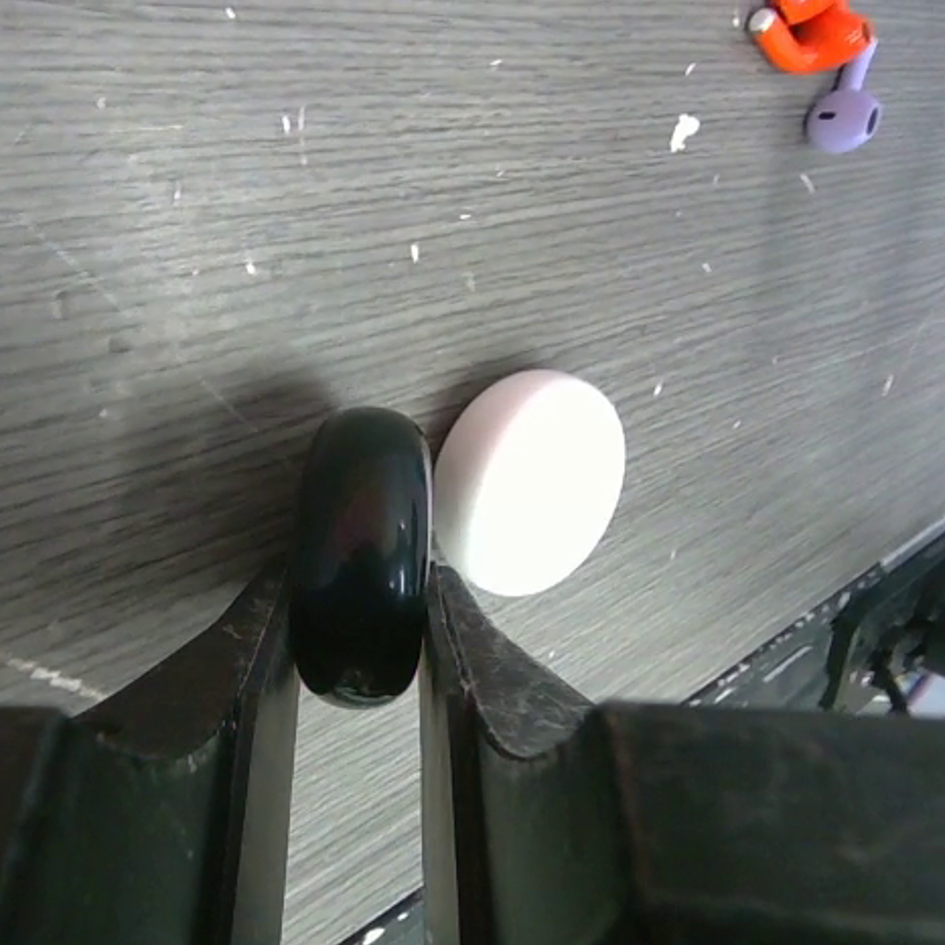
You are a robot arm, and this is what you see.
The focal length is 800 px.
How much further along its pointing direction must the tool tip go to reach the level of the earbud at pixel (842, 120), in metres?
0.121
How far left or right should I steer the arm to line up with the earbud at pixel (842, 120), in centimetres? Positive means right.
+12.6
